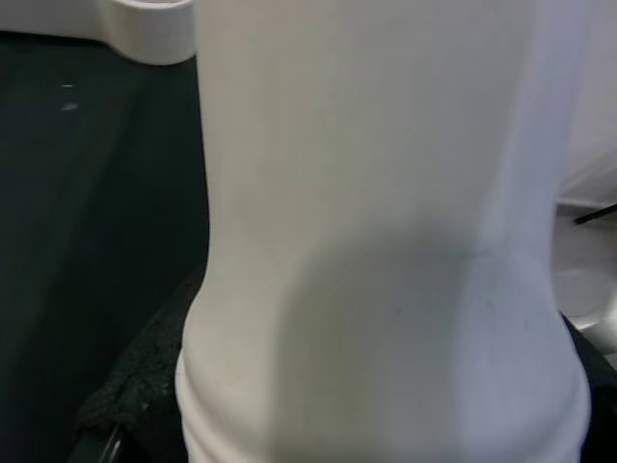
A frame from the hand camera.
1. So how far is pixel (120, 196) from pixel (418, 26)?
1. 12.8 inches
2. 46.8 inches
3. 24.5 inches
4. 6.7 inches
4
2. So how far is pixel (79, 237) from pixel (157, 449)?
1. 3.0 inches
2. 5.5 inches
2
3. So how far is pixel (89, 152) from pixel (215, 366)?
1. 31.8 inches
2. 6.9 inches
3. 14.8 inches
2
4. What's the distance from my viewpoint to pixel (89, 152)?
1. 18.1 inches
2. 27.7 inches
3. 11.8 inches
4. 7.7 inches
4
